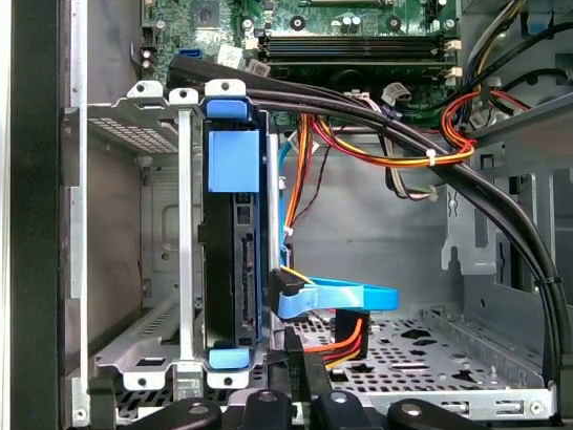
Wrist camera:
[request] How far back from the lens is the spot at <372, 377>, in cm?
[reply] 21.3
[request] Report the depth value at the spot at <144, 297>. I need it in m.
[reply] 0.320
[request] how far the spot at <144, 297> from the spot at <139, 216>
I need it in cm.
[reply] 6.3
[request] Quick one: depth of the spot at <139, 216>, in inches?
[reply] 12.4
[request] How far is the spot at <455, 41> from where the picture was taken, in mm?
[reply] 303
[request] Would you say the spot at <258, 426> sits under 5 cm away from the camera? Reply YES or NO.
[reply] NO.
